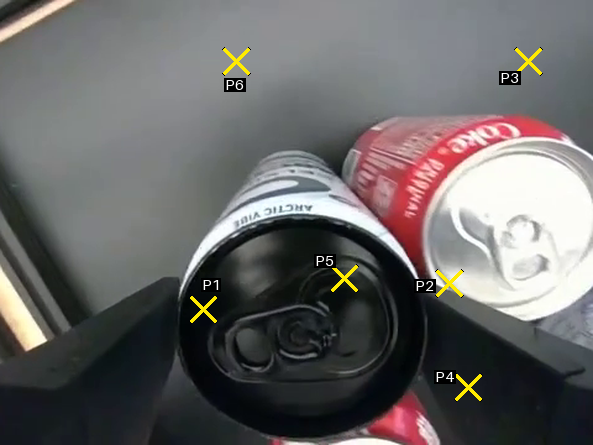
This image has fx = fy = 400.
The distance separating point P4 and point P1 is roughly 5.8 cm.
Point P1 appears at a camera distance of 9.1 cm.
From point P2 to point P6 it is 16.7 cm.
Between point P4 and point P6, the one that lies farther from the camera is point P6.
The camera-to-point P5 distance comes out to 9.1 cm.
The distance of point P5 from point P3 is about 20.6 cm.
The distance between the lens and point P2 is 12.2 cm.
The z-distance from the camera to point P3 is 22.9 cm.
